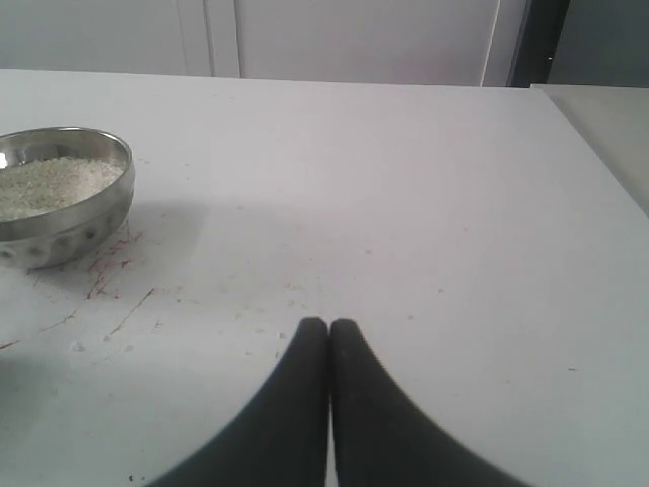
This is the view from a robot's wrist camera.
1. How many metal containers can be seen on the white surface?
There is one metal container on the surface.
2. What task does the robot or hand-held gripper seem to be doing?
Possibly handling a bowl of white grains
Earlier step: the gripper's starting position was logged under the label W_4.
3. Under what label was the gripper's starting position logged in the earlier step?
W_4
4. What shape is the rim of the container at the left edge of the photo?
The rim is round.
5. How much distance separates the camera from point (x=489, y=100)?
71.6 centimetres.
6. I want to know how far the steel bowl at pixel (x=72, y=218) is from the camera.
35.4 centimetres.
